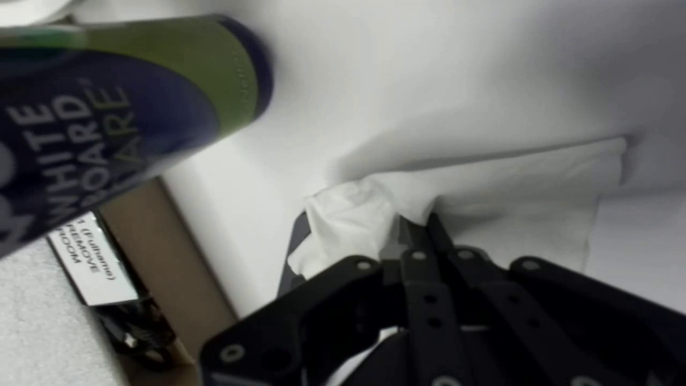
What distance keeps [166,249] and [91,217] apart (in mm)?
43

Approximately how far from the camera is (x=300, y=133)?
18.9cm

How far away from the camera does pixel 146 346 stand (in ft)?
0.843

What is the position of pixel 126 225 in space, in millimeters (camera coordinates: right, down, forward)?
(-121, 17, 216)

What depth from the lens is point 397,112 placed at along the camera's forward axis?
0.555 feet

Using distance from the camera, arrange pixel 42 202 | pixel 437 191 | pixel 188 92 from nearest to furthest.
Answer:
pixel 42 202 < pixel 188 92 < pixel 437 191

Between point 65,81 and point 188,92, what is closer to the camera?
point 65,81

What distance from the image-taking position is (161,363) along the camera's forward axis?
11.28 inches

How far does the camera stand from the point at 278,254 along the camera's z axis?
22.9 centimetres

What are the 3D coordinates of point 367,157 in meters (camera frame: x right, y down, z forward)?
(0.010, -0.017, 0.183)

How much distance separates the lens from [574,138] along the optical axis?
15.2cm

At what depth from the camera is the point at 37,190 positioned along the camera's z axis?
3.52 inches

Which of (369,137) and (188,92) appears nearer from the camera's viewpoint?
(188,92)

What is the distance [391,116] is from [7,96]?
127 mm

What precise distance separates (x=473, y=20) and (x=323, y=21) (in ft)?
0.194

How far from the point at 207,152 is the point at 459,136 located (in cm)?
13.1

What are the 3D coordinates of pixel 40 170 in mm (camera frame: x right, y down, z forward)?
(-69, -6, 89)

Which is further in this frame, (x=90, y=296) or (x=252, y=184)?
(x=90, y=296)

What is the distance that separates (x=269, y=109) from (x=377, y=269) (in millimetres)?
105

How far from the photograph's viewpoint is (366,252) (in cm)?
17.4

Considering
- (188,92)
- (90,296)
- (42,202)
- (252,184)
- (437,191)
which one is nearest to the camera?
(42,202)

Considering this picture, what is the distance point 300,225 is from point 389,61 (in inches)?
3.53

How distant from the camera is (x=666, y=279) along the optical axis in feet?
0.544
